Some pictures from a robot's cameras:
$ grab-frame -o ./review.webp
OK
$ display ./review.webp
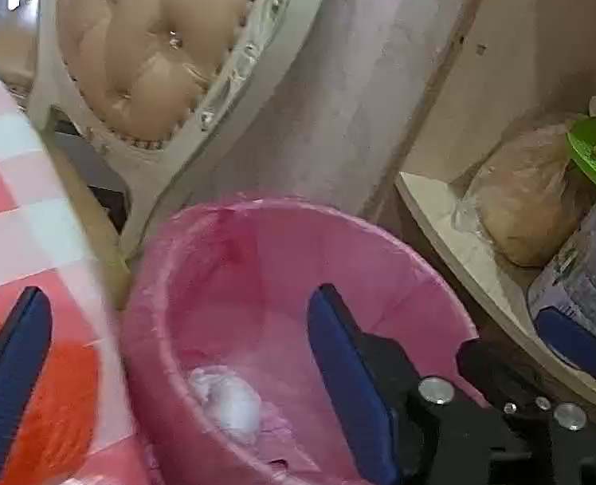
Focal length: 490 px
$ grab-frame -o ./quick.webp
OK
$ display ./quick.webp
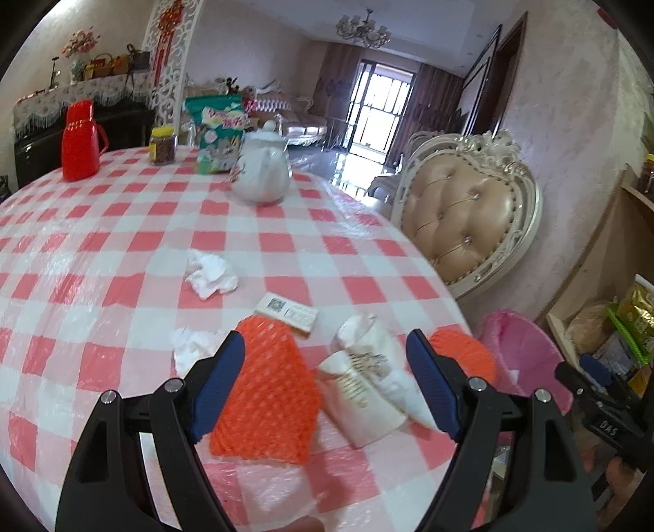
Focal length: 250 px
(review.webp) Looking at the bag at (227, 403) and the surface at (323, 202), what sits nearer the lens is the bag at (227, 403).
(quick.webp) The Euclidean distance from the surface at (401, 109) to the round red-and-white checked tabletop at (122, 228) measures 556.1cm.
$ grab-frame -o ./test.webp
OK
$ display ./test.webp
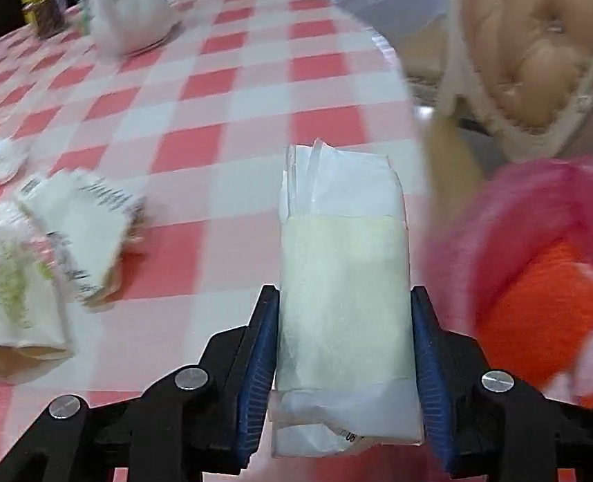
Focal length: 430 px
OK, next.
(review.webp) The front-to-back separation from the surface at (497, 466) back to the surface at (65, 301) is 17.7cm.
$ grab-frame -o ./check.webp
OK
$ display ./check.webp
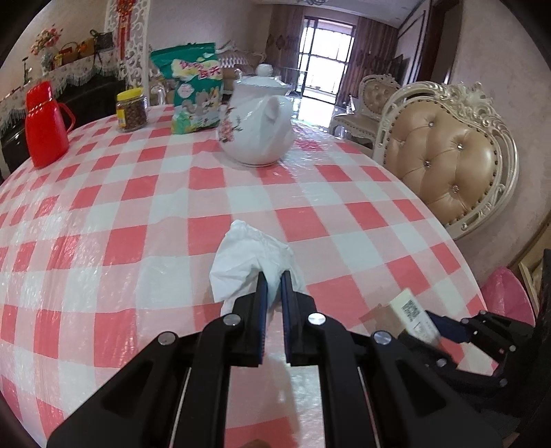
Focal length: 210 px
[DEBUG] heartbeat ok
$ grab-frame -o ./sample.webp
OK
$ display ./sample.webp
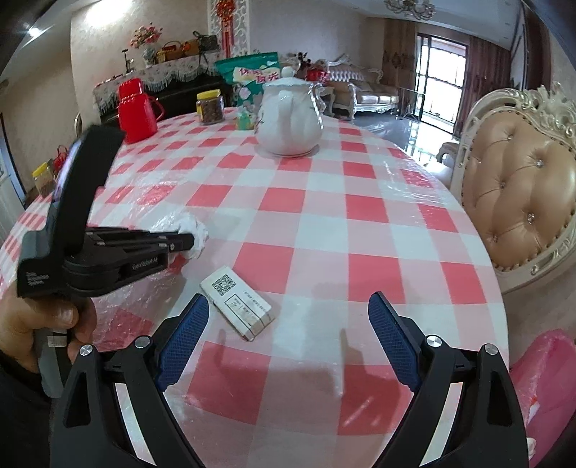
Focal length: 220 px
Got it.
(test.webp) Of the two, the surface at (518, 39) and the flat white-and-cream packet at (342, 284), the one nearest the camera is the flat white-and-cream packet at (342, 284).
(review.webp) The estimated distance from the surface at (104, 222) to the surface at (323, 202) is 36.6cm.
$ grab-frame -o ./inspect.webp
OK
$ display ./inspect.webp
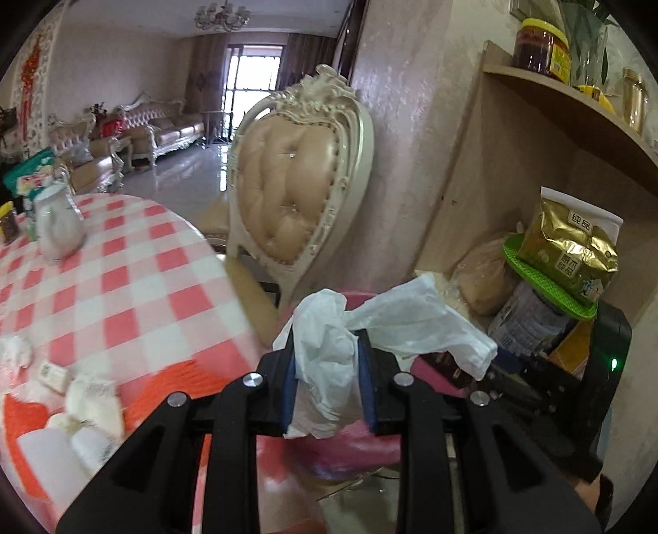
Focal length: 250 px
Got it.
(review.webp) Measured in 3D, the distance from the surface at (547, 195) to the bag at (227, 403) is 32.2cm.
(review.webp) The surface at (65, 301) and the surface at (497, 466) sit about 24.6cm from each other.
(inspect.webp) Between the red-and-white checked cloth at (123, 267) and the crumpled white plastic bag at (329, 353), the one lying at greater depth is the red-and-white checked cloth.
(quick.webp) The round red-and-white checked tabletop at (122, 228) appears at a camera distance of 32.7cm.
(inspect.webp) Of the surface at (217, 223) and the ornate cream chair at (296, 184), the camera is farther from the surface at (217, 223).
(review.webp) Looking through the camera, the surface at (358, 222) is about 39.6cm away.
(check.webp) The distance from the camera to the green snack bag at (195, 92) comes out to 35.6cm.
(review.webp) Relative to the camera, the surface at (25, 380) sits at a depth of 9.8cm.
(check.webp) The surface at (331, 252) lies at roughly 24.0cm from the camera.
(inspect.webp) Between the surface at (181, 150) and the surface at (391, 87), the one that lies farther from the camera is the surface at (181, 150).
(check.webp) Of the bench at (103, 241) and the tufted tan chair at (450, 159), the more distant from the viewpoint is the tufted tan chair.
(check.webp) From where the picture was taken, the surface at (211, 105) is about 40.0cm away.
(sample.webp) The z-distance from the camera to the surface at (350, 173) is 34.9cm.
